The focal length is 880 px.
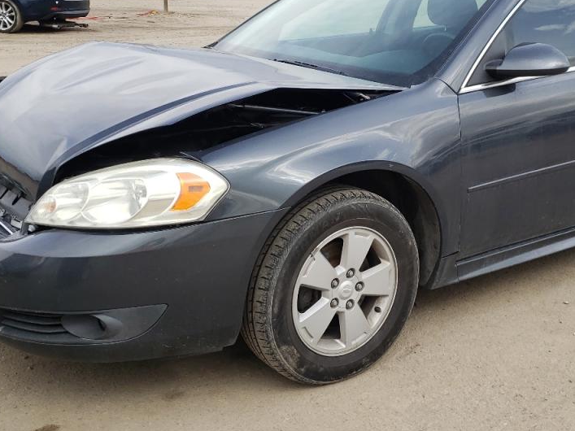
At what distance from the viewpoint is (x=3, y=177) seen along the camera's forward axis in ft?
10.9

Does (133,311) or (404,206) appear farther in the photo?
(404,206)

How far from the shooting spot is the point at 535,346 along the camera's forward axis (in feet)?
11.7

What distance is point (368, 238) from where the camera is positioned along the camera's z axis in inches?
126

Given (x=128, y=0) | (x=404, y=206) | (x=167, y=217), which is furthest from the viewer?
(x=128, y=0)

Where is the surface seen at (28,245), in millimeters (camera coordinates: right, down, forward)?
(-809, 93, 2841)

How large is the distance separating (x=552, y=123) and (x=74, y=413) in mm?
2218

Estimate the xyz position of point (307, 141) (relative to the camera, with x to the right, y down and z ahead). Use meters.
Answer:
(0.07, -0.26, 3.06)

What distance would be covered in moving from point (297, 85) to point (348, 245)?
23.9 inches

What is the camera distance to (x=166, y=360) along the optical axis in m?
3.48

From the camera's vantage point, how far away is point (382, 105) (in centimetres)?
329

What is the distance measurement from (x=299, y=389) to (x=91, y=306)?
861 millimetres

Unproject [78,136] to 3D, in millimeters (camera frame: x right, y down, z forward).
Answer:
(-718, -276, 3082)

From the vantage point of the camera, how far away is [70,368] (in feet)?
11.3

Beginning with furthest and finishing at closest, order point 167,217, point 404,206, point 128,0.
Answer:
point 128,0 → point 404,206 → point 167,217

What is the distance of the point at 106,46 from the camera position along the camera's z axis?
4.21 metres

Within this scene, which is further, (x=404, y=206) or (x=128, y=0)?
(x=128, y=0)

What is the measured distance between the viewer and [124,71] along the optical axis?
12.0 ft

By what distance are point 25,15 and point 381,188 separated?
47.1ft

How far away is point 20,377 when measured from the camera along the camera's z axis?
3.36 m

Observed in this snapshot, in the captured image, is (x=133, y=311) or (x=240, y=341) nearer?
(x=133, y=311)

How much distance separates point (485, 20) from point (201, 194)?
1.54m

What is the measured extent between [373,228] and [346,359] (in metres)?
0.50
